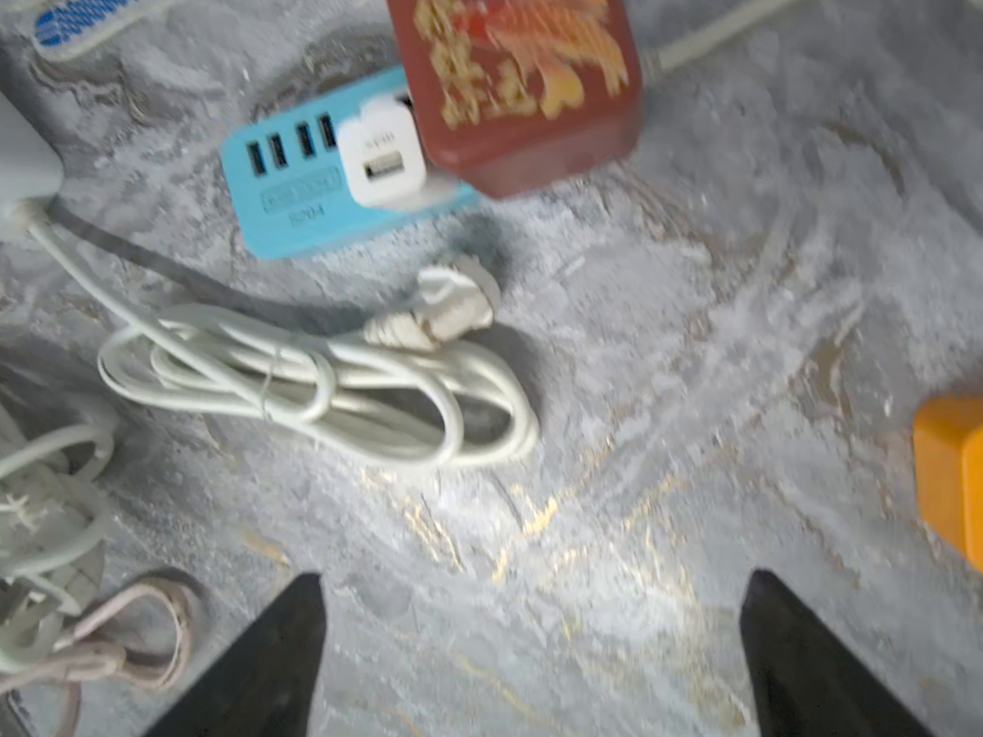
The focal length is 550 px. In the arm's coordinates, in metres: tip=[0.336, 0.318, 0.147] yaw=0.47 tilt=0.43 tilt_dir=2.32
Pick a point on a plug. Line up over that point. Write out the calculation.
Plug: pixel (390, 178)
Where the gripper would land: (586, 407)
Gap right in the image ≈ -0.056 m
Gap up in the image ≈ 0.079 m
Image right, in the arm's axes = (cos(yaw), sin(yaw)) = (cos(0.47), sin(0.47)) = (0.892, 0.453)
Image up, in the arm's axes = (-sin(yaw), cos(yaw)) = (-0.453, 0.892)
Move = gap right × image right + gap up × image up = -0.056 × (0.892, 0.453) + 0.079 × (-0.453, 0.892) = (-0.086, 0.045) m
Goal = tip + move = (0.336, 0.318) + (-0.086, 0.045) = (0.250, 0.363) m
Distance to move = √((-0.086)² + 0.045²) = 0.097 m
Lined up before the move (within 0.02 m)? 0.097 ≥ 0.02, so no
